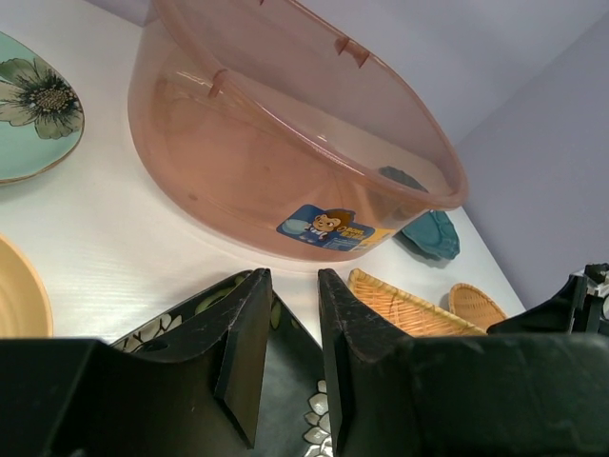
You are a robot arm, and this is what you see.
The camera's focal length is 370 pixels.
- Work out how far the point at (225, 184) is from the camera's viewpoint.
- ~32.8 centimetres
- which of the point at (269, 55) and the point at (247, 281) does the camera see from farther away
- The point at (269, 55)
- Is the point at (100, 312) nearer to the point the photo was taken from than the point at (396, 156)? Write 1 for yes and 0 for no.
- 1
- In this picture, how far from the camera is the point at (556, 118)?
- ~77.6 centimetres
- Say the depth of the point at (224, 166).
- ~31.2 centimetres
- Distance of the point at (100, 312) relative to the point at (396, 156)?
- ~44.9 centimetres
